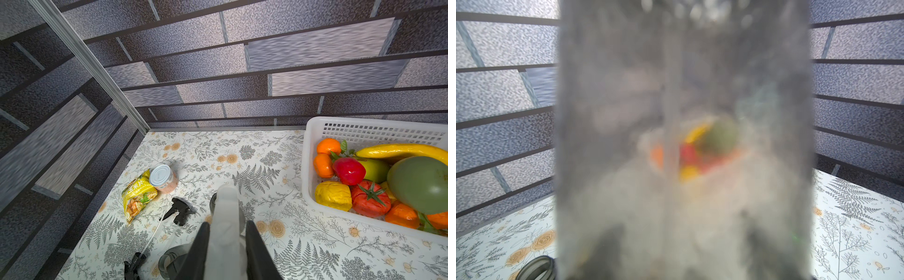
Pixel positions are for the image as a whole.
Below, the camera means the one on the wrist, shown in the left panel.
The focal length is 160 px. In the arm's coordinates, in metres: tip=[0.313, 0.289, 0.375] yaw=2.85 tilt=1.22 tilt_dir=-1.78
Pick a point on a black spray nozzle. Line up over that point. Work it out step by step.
Black spray nozzle: at (180, 210)
Going straight down, the gripper lands at: (227, 230)
Offset right in the picture ≈ -0.221 m
Offset up in the picture ≈ 0.150 m
Picture right, in the arm's axes = (cos(yaw), sin(yaw)) = (cos(2.85), sin(2.85)) = (-0.958, 0.287)
Picture up, in the arm's axes = (-sin(yaw), cos(yaw)) = (-0.287, -0.958)
Move = offset right × picture right + offset up × picture up = -0.221 × (-0.958, 0.287) + 0.150 × (-0.287, -0.958) = (0.169, -0.207) m
Target = tip + move = (0.313, 0.289) + (0.169, -0.207) = (0.482, 0.082) m
Length of the move = √(0.169² + (-0.207)²) = 0.267 m
Lined up before the move (within 0.02 m)? 0.267 ≥ 0.02, so no
